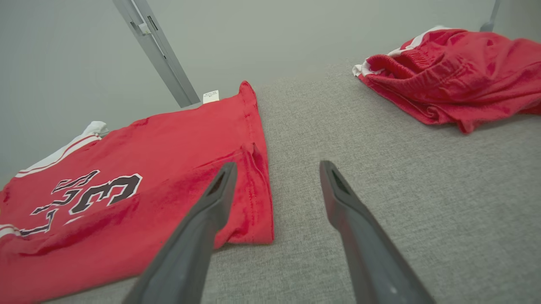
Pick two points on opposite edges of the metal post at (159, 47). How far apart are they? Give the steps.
Real size ≈ 7.3 cm
Edge pixels: (147, 56), (168, 42)
Size in the image = √((168 - 147)² + (56 - 42)²) = 25 px
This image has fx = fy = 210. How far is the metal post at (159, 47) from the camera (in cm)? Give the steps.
Depth = focal length · real size / size in the image = 210 · 7.3 / 25 = 61.3 cm
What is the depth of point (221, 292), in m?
0.130
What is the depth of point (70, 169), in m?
0.289
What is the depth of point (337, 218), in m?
0.082
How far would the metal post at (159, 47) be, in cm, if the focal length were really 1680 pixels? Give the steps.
Depth = focal length · real size / size in the image = 1680 · 7.3 / 25 = 490.6 cm
